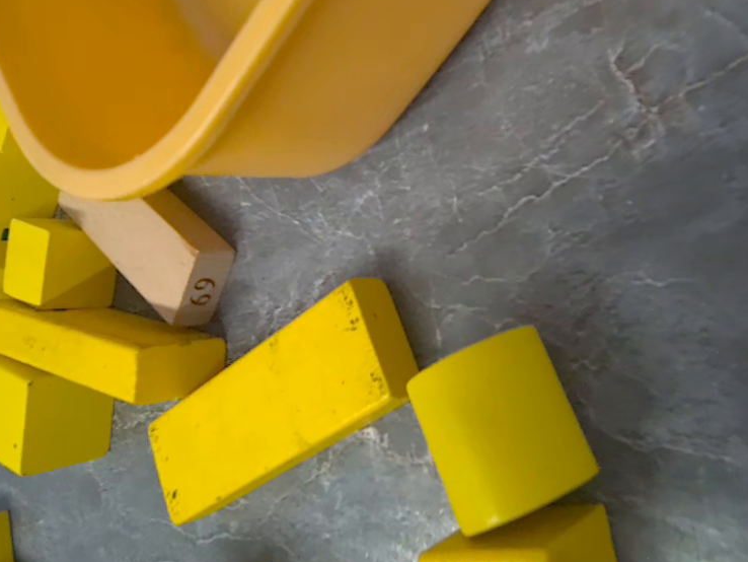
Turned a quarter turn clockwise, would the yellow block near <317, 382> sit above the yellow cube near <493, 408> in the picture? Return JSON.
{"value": "yes"}
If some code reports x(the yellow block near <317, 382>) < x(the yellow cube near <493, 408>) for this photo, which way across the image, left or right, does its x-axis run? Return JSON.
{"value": "right"}
